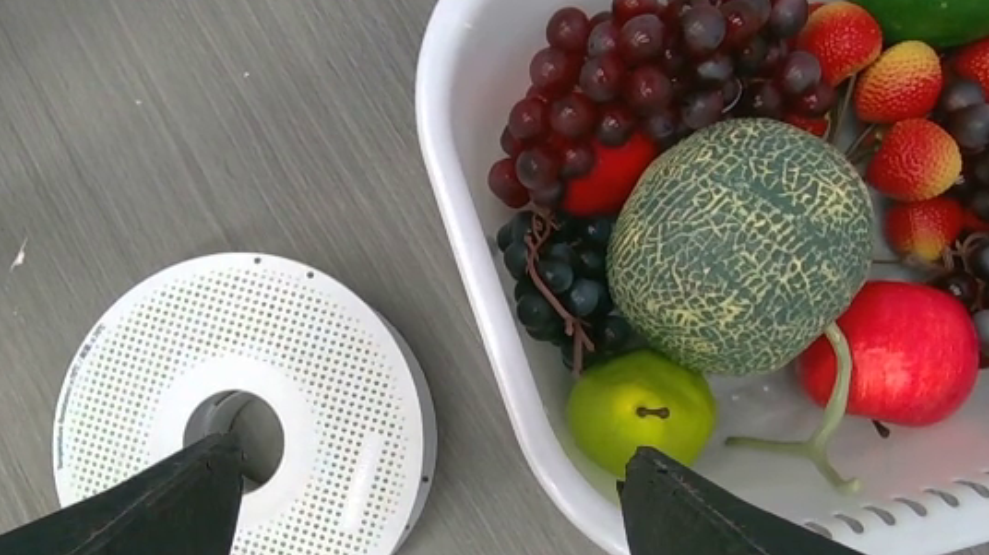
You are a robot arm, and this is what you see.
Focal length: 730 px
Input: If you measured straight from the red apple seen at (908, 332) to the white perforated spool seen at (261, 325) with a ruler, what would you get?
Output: About 31.3 centimetres.
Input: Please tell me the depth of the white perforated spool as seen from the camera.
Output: About 37.4 centimetres.
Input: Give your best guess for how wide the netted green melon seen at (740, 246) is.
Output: About 11.1 centimetres.
